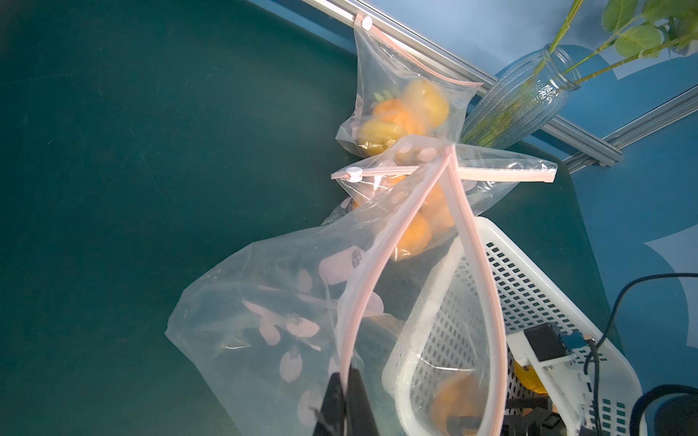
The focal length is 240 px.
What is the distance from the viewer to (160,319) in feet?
0.781

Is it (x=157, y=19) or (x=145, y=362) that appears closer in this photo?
(x=145, y=362)

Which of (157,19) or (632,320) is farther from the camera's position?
(632,320)

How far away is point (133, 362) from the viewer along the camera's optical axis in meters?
0.222

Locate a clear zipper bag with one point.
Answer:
[264,321]

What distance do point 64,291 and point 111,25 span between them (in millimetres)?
303

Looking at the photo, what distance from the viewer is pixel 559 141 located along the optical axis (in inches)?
23.78

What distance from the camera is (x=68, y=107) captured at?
10.22 inches

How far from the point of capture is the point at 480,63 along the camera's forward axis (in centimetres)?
47.5

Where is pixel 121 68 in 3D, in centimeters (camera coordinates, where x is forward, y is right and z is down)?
(29.1, -26.7, -18.3)

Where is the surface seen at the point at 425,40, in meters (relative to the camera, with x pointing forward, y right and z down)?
(0.437, 0.145, -0.320)

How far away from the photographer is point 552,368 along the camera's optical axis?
0.232m

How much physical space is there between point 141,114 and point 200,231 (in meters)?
0.149

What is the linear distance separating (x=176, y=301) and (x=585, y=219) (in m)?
0.861

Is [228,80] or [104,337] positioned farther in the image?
[228,80]

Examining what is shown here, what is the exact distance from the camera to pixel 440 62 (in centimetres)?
44.7

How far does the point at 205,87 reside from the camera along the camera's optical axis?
324 millimetres

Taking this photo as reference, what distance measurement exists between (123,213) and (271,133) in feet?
0.622
